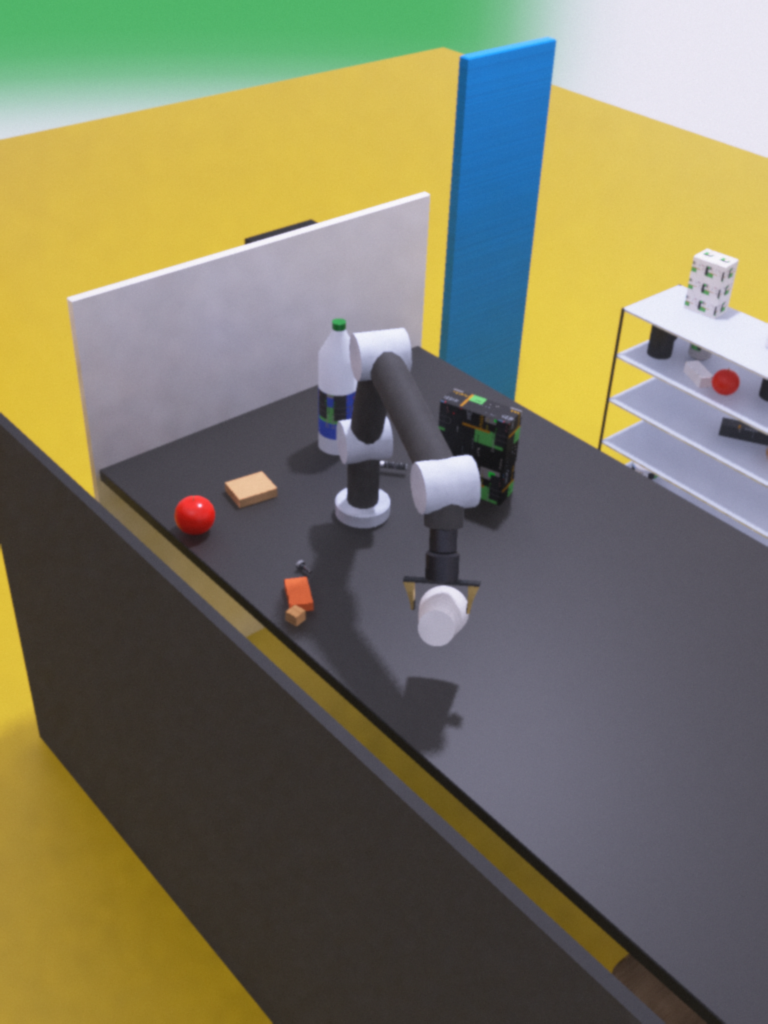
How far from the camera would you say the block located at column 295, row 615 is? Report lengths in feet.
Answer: 7.1 ft
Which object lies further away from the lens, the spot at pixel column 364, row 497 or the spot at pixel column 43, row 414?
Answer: the spot at pixel column 43, row 414
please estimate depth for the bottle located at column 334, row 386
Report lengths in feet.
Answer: 8.3 ft
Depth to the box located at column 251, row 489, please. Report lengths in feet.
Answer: 8.1 ft
